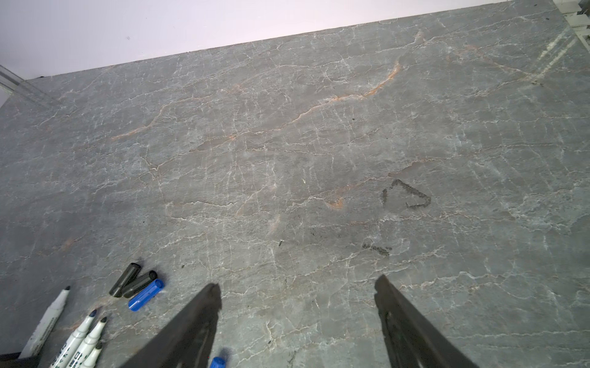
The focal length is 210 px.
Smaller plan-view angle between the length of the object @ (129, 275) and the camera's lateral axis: 61 deg
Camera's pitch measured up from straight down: 26 deg
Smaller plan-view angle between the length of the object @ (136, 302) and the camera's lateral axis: 40 deg
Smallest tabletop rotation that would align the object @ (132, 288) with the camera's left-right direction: 32 deg
